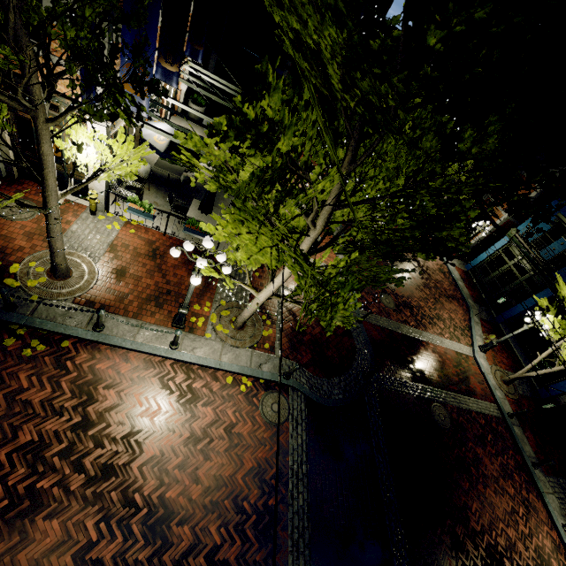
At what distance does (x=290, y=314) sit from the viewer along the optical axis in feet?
36.7

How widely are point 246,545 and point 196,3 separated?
705 inches

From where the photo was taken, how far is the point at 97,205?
9.92 metres

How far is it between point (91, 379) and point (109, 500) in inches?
105

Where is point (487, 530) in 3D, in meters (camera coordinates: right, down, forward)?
(6.79, 8.20, 9.39)

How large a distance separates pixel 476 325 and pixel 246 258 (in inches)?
744

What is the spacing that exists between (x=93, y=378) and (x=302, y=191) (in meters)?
6.89

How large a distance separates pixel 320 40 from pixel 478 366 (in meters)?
17.2

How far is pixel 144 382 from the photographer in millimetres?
7531

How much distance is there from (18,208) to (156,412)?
5414mm

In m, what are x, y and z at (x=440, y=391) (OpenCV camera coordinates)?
(6.99, 4.80, 12.54)

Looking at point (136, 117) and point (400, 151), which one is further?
point (400, 151)

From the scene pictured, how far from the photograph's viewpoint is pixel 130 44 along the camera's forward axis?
6.78 metres

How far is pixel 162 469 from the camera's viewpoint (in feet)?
21.6

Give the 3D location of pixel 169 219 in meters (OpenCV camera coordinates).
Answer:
(-4.56, -2.54, 11.36)

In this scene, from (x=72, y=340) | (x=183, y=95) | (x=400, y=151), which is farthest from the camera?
(x=183, y=95)

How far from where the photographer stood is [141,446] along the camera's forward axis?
263 inches

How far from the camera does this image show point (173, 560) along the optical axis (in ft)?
19.0

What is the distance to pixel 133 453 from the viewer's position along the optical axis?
21.4 feet

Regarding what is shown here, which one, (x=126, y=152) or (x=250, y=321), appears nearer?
(x=126, y=152)

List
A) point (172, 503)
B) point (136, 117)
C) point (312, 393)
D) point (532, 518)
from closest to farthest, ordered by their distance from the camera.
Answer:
point (136, 117), point (172, 503), point (312, 393), point (532, 518)

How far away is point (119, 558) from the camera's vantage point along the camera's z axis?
5.48m

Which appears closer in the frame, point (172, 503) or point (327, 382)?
point (172, 503)
